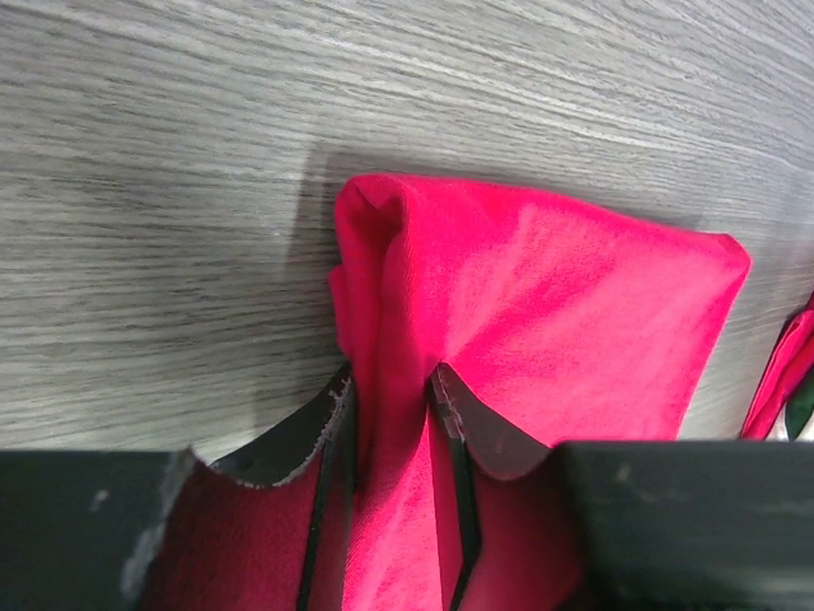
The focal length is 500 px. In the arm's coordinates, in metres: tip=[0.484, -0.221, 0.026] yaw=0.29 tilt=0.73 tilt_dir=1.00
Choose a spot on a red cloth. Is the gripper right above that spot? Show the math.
Red cloth: pixel (396, 383)
Spot straight below the gripper: (379, 355)
Error right in the image ≈ -0.009 m (as if seen from straight overhead; perspective puts the point's pixel right of the landing spot)
Error up in the image ≈ 0.005 m (as if seen from straight overhead; perspective puts the point's pixel below the landing spot)
Image right, in the arm's axes = (cos(yaw), sin(yaw)) = (cos(0.29), sin(0.29)) = (0.958, 0.286)
Image up, in the arm's axes = (-sin(yaw), cos(yaw)) = (-0.286, 0.958)
Move = error right × image right + error up × image up = -0.009 × (0.958, 0.286) + 0.005 × (-0.286, 0.958) = (-0.010, 0.002) m
Target = tip + move = (0.484, -0.221) + (-0.010, 0.002) = (0.474, -0.219) m
Distance to move = √((-0.010)² + 0.002²) = 0.010 m
Lined up (within 0.02 m)? 0.010 < 0.02, so yes
